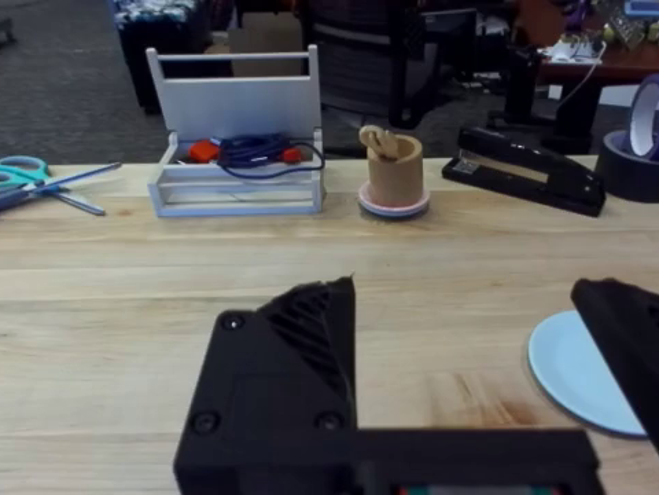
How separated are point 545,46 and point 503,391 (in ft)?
4.511

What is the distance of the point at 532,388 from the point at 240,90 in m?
0.442

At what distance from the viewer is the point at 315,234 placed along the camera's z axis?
527 millimetres

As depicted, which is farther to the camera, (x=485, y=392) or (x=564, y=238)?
(x=564, y=238)

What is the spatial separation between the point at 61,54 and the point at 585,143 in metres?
4.546

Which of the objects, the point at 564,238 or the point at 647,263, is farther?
the point at 564,238

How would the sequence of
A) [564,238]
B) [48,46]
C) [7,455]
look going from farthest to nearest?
[48,46]
[564,238]
[7,455]

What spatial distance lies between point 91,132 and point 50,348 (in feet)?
9.931

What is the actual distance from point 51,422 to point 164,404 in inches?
2.95

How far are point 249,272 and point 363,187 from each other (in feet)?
0.547

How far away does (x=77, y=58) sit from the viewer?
4.421 meters

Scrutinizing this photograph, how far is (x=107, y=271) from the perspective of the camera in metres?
0.489

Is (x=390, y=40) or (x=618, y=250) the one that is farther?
(x=390, y=40)

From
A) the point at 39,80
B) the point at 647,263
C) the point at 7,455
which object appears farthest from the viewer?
the point at 39,80

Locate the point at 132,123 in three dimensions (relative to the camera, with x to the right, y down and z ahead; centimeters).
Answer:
(-122.1, -77.2, 317.8)

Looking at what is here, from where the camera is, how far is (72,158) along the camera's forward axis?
2801mm

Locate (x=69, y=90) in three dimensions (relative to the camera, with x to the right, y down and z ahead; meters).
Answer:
(-1.889, -1.144, 3.741)

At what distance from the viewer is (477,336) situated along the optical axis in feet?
1.307

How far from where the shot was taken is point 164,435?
0.339 metres

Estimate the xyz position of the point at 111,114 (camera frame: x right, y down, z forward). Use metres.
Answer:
(-1.399, -0.854, 3.300)

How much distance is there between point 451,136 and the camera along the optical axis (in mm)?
2606

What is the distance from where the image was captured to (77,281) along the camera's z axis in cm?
47.9

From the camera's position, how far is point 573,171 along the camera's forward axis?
0.533 m
